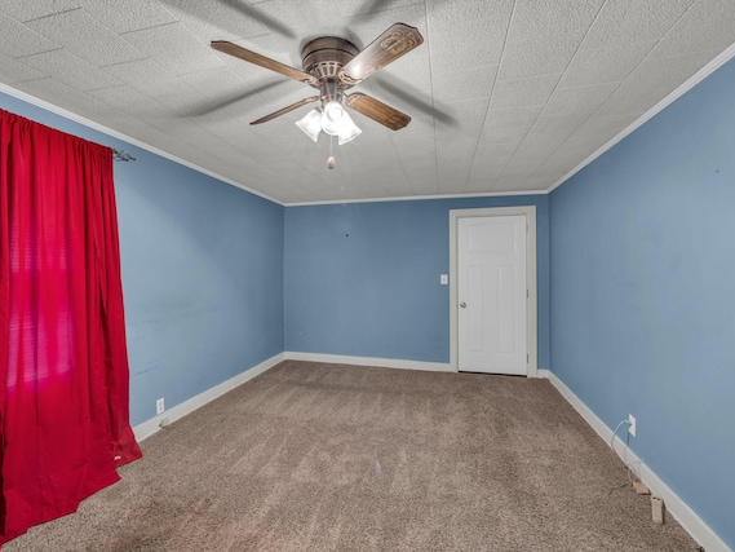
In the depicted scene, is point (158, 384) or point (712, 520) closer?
point (712, 520)

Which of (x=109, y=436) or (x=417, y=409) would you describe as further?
(x=417, y=409)

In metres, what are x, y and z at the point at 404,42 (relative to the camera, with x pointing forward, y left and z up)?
(1.08, -0.12, 0.75)

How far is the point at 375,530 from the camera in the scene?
174 cm

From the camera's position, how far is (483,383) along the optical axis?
13.3ft

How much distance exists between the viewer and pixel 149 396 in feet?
8.69

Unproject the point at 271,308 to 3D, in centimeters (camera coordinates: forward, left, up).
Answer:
(462, 136, -45)

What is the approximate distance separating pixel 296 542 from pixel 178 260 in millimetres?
2388

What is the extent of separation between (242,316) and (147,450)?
1.73m

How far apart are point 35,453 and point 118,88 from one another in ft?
6.79

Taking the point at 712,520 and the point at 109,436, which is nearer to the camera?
the point at 712,520

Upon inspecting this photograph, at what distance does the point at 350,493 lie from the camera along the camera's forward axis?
6.66 ft

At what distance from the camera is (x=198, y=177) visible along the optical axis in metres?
3.18

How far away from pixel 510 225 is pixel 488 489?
3165 mm

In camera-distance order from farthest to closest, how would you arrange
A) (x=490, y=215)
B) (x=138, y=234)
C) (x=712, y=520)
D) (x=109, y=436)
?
(x=490, y=215), (x=138, y=234), (x=109, y=436), (x=712, y=520)

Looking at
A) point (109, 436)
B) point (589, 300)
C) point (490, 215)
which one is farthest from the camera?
point (490, 215)

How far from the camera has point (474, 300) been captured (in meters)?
4.43

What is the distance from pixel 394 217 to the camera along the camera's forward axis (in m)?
4.65

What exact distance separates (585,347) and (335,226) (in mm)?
3282

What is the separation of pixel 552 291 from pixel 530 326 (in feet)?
1.65

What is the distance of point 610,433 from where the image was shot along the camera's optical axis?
263 centimetres

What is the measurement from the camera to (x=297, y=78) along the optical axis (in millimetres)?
1335

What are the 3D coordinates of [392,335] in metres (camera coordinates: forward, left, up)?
(4.67, -0.33, -0.83)
